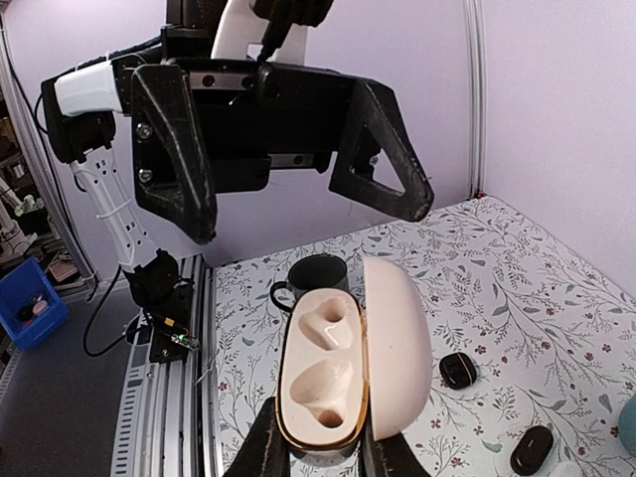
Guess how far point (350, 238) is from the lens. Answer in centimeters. around 73.4 cm
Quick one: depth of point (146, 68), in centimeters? around 11.1 cm
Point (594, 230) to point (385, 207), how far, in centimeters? around 59.8 cm
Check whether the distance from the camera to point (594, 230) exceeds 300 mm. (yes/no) yes
